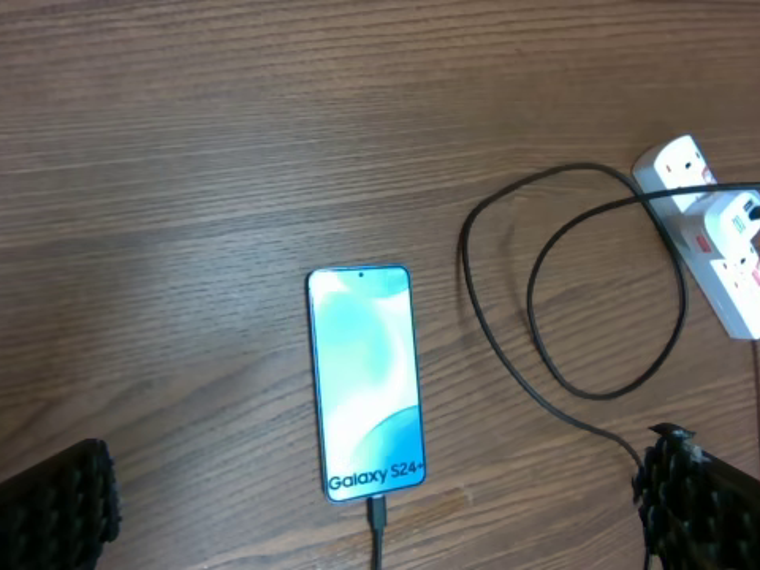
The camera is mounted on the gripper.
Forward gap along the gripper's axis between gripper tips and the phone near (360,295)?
24.9cm
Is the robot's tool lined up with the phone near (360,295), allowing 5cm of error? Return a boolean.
False
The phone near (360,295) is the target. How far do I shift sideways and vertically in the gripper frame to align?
Left: 0.3cm, down: 9.2cm
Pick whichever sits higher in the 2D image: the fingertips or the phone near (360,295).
The phone near (360,295)
